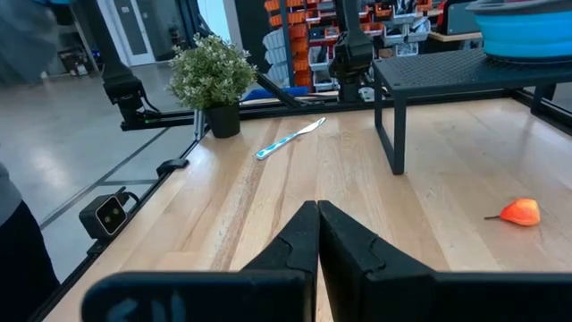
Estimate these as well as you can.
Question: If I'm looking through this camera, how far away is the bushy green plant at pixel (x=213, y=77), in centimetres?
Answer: 58

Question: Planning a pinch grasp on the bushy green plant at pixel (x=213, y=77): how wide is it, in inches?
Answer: 7

